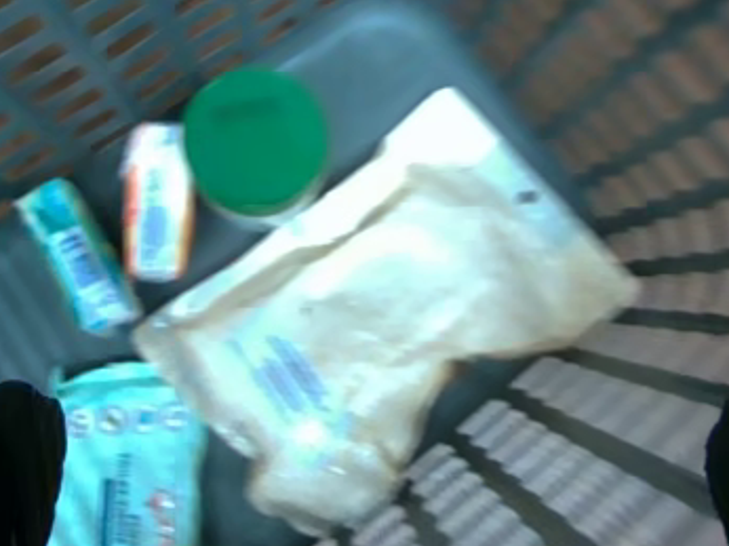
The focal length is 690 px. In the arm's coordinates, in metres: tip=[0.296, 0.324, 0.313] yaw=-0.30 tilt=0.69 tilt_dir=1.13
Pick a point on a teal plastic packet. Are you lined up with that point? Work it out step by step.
Teal plastic packet: pixel (104, 304)
Where the gripper would land if lowered vertically: (315, 366)
Error right in the picture ≈ -0.100 m
Error up in the picture ≈ 0.028 m
Picture right, in the arm's axes = (cos(yaw), sin(yaw)) = (cos(-0.30), sin(-0.30)) = (0.955, -0.296)
Picture up, in the arm's axes = (-sin(yaw), cos(yaw)) = (0.296, 0.955)
Move = error right × picture right + error up × picture up = -0.100 × (0.955, -0.296) + 0.028 × (0.296, 0.955) = (-0.087, 0.056) m
Target = tip + move = (0.296, 0.324) + (-0.087, 0.056) = (0.209, 0.380) m
Length of the move = √((-0.087)² + 0.056²) = 0.103 m
Lined up (within 0.02 m)? 0.103 ≥ 0.02, so no
